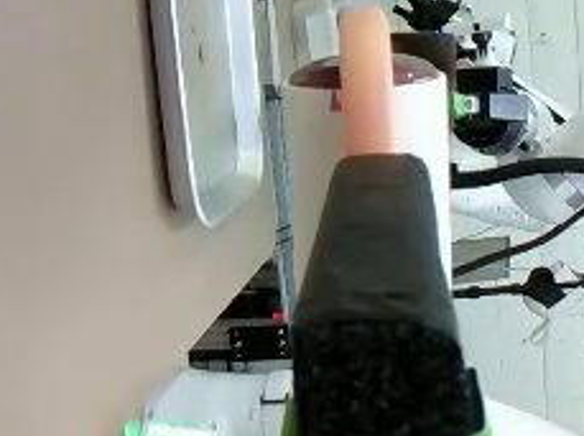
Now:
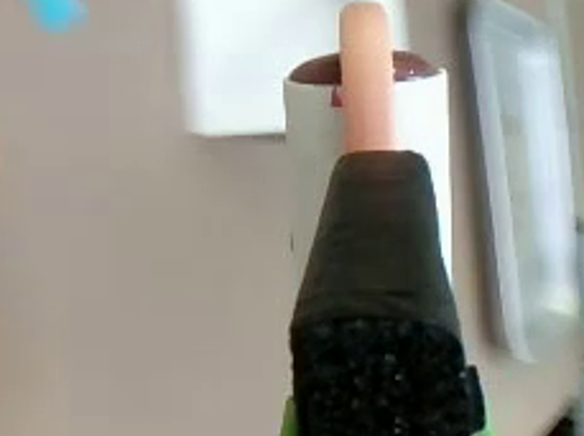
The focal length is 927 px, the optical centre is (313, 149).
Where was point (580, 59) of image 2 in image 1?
out of view
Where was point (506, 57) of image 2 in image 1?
out of view
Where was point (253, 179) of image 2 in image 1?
out of view
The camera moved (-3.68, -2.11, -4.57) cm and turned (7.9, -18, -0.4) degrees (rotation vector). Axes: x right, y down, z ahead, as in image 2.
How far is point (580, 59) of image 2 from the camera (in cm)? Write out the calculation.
Same point in image 1: out of view, so can't triangulate
Depth ≈ 231.3 cm
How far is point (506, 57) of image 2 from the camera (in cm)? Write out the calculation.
Same point in image 1: out of view, so can't triangulate
Depth ≈ 99.4 cm
